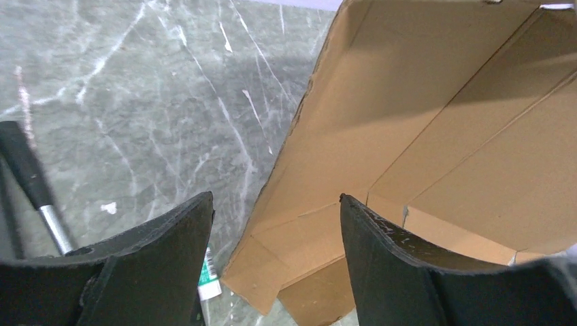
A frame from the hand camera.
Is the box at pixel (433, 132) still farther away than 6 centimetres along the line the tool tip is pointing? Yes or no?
yes
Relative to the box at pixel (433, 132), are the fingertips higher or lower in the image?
lower
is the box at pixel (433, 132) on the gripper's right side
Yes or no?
yes
